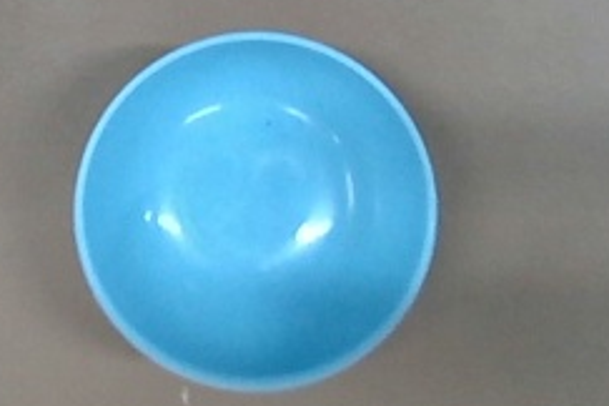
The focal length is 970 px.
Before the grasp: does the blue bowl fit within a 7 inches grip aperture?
Yes.

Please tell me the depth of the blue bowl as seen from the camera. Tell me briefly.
In this image, the depth of the blue bowl is roughly 16 inches.

